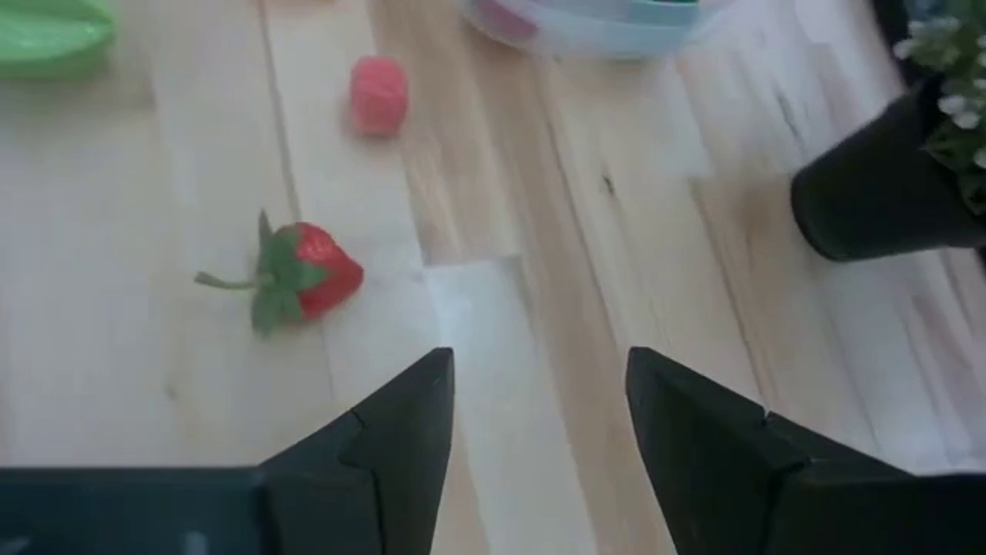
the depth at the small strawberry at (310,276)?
The picture puts the small strawberry at (310,276) at a depth of 159 millimeters.
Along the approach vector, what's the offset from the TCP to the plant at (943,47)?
The forward offset of the plant at (943,47) from the gripper's fingertips along the approach axis is 106 millimeters.
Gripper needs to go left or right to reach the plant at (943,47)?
To grasp the plant at (943,47), the jaws have to slide right.
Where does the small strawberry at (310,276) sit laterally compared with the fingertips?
The side-to-side move that centers the gripper on the small strawberry at (310,276) is 69 millimeters to the left.
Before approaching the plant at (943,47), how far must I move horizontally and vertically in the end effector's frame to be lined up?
Aligning the claw with the plant at (943,47) in the tool frame takes 153 millimeters to the right and 72 millimeters up.
